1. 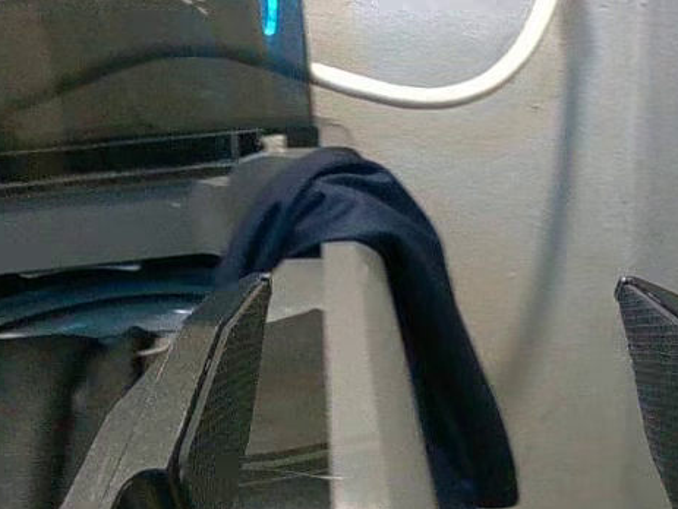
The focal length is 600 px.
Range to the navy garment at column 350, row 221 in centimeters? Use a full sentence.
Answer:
Along the camera's viewing axis, the navy garment at column 350, row 221 is 27.7 cm out.
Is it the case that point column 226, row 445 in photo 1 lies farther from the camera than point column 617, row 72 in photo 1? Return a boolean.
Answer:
false
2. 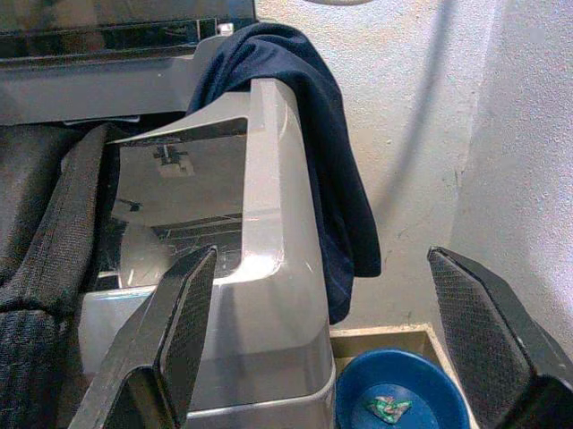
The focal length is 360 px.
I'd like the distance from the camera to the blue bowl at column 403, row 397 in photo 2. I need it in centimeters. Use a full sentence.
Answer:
The blue bowl at column 403, row 397 in photo 2 sits 77.1 cm from the camera.
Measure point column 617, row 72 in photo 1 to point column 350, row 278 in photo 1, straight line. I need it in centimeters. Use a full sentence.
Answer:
The real-world distance between point column 617, row 72 in photo 1 and point column 350, row 278 in photo 1 is approximately 46.9 cm.
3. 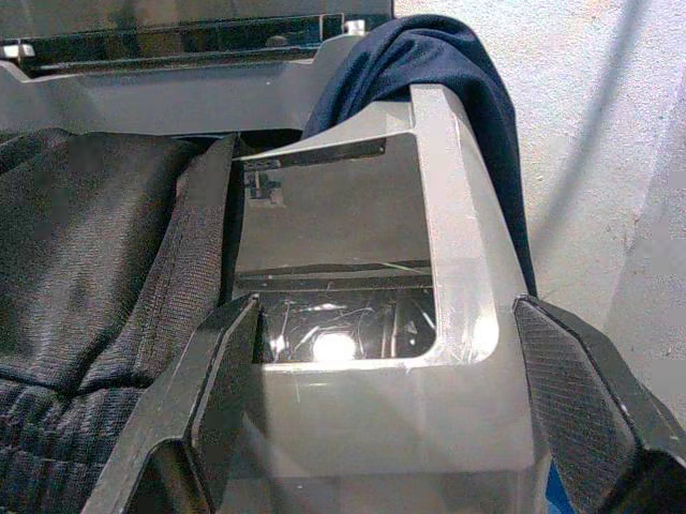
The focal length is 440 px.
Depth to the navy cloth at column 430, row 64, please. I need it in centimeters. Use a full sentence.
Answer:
In camera coordinates, the navy cloth at column 430, row 64 has a depth of 21.4 cm.
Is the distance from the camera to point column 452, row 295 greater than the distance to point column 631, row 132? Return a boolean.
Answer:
false
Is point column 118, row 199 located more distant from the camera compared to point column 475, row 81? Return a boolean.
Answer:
false
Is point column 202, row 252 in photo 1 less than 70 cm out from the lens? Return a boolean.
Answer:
true
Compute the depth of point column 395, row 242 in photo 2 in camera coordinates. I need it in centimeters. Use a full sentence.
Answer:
Along the camera's viewing axis, point column 395, row 242 in photo 2 is 67.2 cm out.
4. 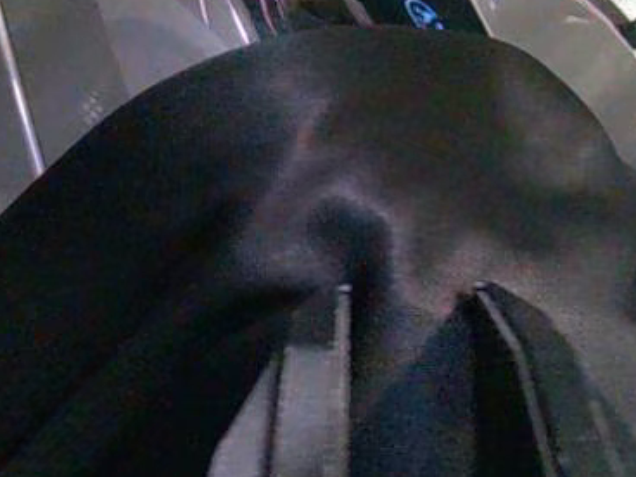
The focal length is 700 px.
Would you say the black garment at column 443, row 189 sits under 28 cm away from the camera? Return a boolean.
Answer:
true
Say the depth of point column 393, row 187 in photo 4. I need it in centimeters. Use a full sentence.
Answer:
The distance from the camera to point column 393, row 187 in photo 4 comes out to 11.5 cm.
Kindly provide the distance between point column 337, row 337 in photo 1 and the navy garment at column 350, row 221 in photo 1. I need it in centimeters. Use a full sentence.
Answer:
As the crow flies, point column 337, row 337 in photo 1 to the navy garment at column 350, row 221 in photo 1 is 7.8 cm.
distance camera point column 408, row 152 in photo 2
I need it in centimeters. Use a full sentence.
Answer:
Judging by eye, point column 408, row 152 in photo 2 is 58.9 cm from the camera.
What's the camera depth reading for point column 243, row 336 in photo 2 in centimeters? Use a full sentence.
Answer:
Seen from the camera, point column 243, row 336 in photo 2 lies at a depth of 11.7 cm.
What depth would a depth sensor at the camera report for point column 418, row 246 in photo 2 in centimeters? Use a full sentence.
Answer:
The z-distance from the camera to point column 418, row 246 in photo 2 is 67.3 cm.
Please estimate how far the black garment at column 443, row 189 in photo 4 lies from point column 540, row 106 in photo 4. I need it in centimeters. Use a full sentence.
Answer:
The black garment at column 443, row 189 in photo 4 and point column 540, row 106 in photo 4 are 4.4 cm apart.
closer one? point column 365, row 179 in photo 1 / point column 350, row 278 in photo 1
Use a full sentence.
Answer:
Of point column 365, row 179 in photo 1 and point column 350, row 278 in photo 1, the lower depth value goes to point column 350, row 278 in photo 1.
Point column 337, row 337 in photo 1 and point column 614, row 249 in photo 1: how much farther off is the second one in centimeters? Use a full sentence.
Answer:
The depth gap between point column 337, row 337 in photo 1 and the farther point column 614, row 249 in photo 1 is 39.7 cm.
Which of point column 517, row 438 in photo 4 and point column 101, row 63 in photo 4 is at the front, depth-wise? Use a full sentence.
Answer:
Out of point column 517, row 438 in photo 4 and point column 101, row 63 in photo 4, closest to the camera is point column 517, row 438 in photo 4.
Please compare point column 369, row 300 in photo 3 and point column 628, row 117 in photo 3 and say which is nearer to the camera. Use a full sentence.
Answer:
The nearer to the camera, of point column 369, row 300 in photo 3 and point column 628, row 117 in photo 3, is point column 369, row 300 in photo 3.
